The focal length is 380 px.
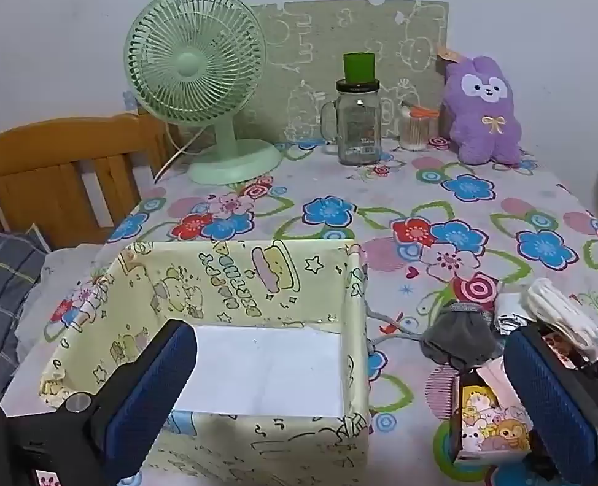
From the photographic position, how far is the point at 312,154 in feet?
2.279

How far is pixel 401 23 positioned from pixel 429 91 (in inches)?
5.91

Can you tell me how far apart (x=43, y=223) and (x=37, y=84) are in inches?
15.00

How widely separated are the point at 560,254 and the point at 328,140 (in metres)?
0.503

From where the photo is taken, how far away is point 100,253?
48.1 centimetres

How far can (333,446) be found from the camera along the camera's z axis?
6.54 inches

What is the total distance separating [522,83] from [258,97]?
0.554m

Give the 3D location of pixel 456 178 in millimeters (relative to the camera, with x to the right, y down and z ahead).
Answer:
(249, -102, 557)

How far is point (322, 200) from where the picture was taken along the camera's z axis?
1.767ft

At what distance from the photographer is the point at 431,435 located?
0.234m

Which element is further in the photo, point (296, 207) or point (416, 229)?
point (296, 207)

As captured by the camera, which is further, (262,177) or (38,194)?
(38,194)

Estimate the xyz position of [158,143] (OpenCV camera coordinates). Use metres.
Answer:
(-0.302, -0.202, 0.739)

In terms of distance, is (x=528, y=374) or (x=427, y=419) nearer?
(x=528, y=374)

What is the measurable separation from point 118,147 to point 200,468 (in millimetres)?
735

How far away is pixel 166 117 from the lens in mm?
540

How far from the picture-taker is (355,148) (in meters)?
0.614

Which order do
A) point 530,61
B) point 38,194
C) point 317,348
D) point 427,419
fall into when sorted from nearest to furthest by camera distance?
point 427,419 < point 317,348 < point 530,61 < point 38,194

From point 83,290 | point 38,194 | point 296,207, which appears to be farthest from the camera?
point 38,194

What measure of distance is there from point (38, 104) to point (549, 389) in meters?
1.052

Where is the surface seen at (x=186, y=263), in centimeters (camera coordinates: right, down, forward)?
(-9.3, 1.8, 30.1)

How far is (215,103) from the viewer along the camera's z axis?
0.519 m

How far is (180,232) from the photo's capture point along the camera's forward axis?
1.664 feet
